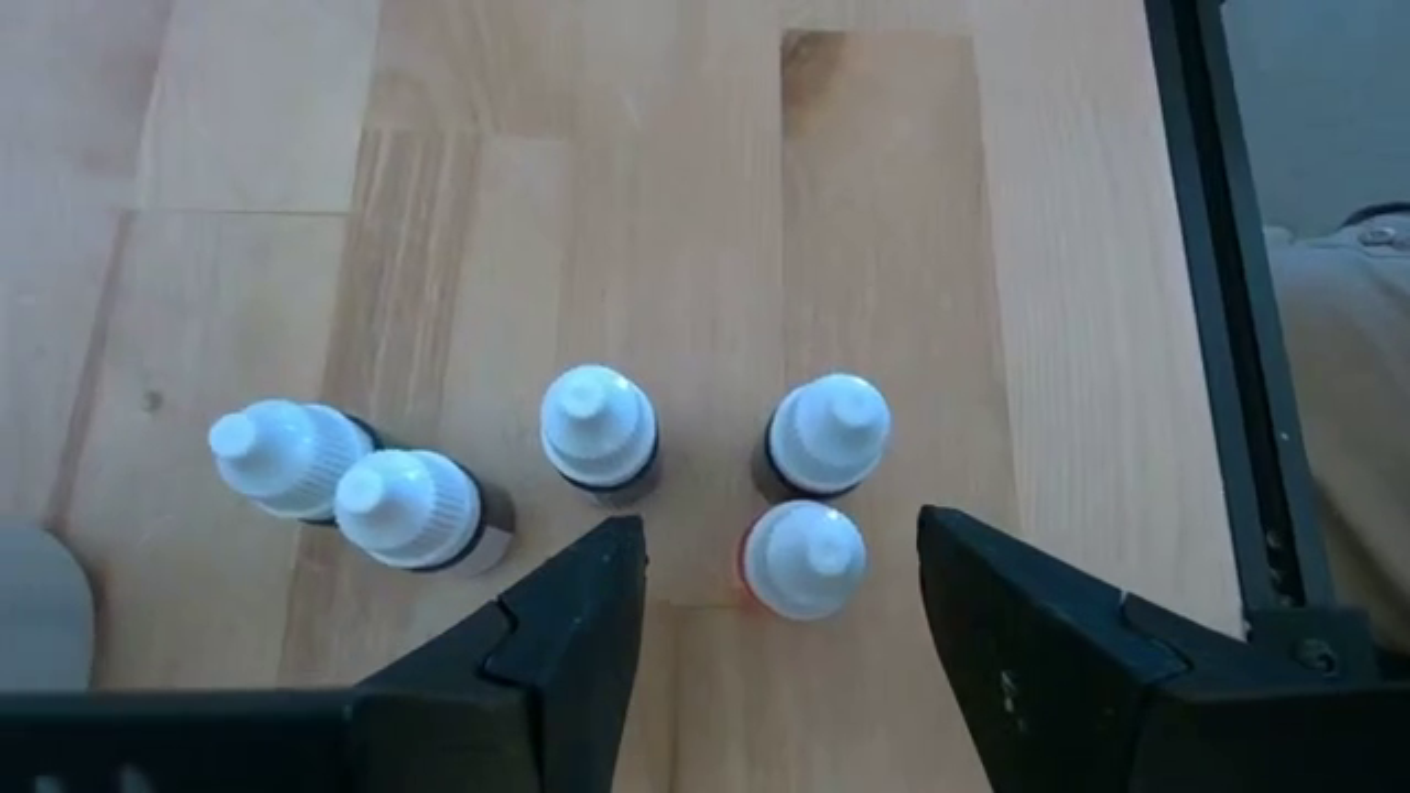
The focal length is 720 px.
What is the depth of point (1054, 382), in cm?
15.0
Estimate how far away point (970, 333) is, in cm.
15.2
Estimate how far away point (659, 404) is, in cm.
14.5
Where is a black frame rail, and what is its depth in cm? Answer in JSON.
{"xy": [1223, 331], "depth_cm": 15.5}
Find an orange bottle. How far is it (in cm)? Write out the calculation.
Location: (803, 558)
Endpoints: (754, 524), (851, 593)
Size in pixels = sqrt((851 - 754)^2 + (593 - 524)^2) = 119 px
Actual size: about 1.7 cm
Depth = focal length * actual size / size in pixels = 720 * 1.7 / 119 = 10.3 cm
